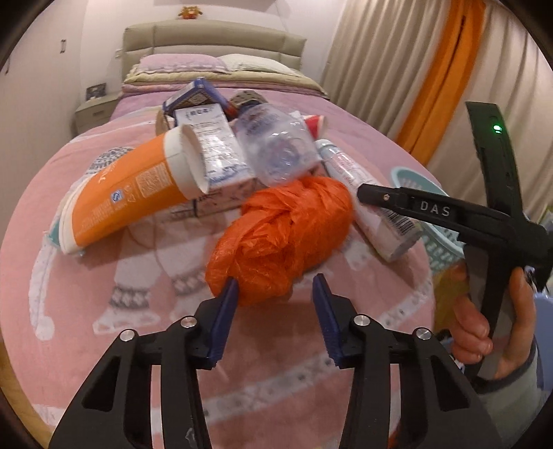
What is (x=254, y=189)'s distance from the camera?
189mm

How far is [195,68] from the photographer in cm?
112.0

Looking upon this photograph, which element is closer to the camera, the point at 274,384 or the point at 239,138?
the point at 274,384

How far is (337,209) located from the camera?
0.147m

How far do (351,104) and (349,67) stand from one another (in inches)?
18.54

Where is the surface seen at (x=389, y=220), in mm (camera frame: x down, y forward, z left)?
(-7, 173, -100)

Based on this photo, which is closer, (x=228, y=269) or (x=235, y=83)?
(x=228, y=269)

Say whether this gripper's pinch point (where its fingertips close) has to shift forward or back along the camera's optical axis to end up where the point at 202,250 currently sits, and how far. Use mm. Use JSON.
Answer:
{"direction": "forward", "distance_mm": 30}

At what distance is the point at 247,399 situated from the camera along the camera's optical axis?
9.8 centimetres

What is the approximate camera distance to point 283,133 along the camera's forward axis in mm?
159

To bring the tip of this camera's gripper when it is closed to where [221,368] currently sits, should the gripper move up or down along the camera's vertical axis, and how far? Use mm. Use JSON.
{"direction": "down", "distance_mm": 52}

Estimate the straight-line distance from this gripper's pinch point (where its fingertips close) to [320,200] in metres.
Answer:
0.064

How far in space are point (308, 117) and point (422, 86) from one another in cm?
192.8

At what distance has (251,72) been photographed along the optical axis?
133.0cm

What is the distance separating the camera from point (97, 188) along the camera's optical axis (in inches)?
4.23

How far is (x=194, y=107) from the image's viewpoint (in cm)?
20.2

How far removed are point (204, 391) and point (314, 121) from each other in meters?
0.346

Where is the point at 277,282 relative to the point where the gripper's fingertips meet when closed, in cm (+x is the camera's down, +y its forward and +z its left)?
(-0.3, -0.9, 0.0)

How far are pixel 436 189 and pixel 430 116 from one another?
1508 mm

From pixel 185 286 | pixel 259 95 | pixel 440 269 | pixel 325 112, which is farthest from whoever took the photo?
pixel 325 112

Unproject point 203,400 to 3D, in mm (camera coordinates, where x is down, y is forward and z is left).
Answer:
(104, 91, 45)

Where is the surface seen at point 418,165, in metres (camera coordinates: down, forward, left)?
(-0.392, 1.086, -0.882)

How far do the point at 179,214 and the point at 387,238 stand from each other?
191 millimetres

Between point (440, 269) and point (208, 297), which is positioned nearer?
point (208, 297)

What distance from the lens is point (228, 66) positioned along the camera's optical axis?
126.8 centimetres

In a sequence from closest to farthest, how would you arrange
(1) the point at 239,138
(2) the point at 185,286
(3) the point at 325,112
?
(2) the point at 185,286 < (1) the point at 239,138 < (3) the point at 325,112

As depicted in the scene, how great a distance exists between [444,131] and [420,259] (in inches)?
73.30
